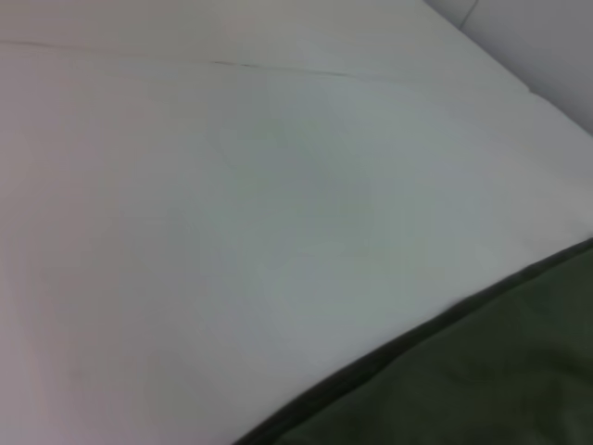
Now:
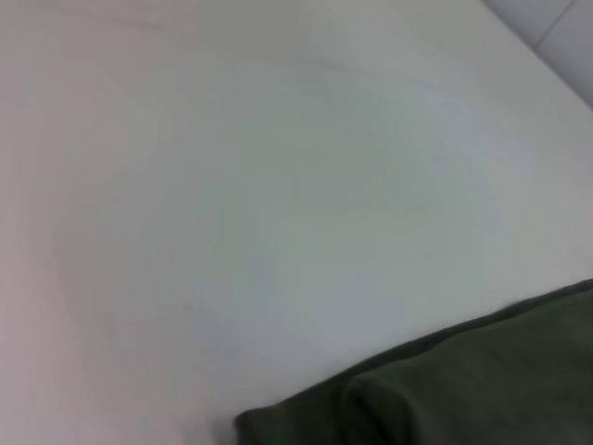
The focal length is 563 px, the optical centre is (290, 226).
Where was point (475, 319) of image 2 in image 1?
[417, 327]
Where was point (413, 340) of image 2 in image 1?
[349, 365]
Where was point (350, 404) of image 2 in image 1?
out of view
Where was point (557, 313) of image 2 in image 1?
[503, 308]
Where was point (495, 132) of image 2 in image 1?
[424, 117]
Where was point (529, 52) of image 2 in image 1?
[454, 31]
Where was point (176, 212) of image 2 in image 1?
[54, 257]
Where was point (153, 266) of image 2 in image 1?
[22, 329]
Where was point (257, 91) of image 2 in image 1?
[156, 102]
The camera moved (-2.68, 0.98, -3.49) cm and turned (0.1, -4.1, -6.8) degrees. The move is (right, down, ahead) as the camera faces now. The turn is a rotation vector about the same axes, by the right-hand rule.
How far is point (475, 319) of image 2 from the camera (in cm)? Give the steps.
Match in image 1: (417, 327)
Lens distortion: small
Without the rotation = (417, 327) rotated by (-0.1, 4.1, 6.8) degrees = (447, 347)
Disparity in x = 447 - 475 = -28 px
Pixels from centre = 447 - 290 = 157 px
Depth = (focal length · move right - pixels from centre · move ahead) / disparity = (563 · (-2.68) - 157 · (-3.49)) / (-28) = (-1508.84 - (-547.93)) / (-28) = -960.91 / (-28) = 34.3 cm
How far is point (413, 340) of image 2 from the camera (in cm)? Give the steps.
Match in image 1: (349, 365)
Lens distortion: small
Without the rotation = (349, 365) rotated by (-0.1, 4.1, 6.8) degrees = (373, 376)
Disparity in x = 373 - 413 = -40 px
Pixels from centre = 373 - 290 = 83 px
Depth = (focal length · move right - pixels from centre · move ahead) / disparity = (563 · (-2.68) - 83 · (-3.49)) / (-40) = (-1508.84 - (-289.67)) / (-40) = -1219.17 / (-40) = 30.5 cm
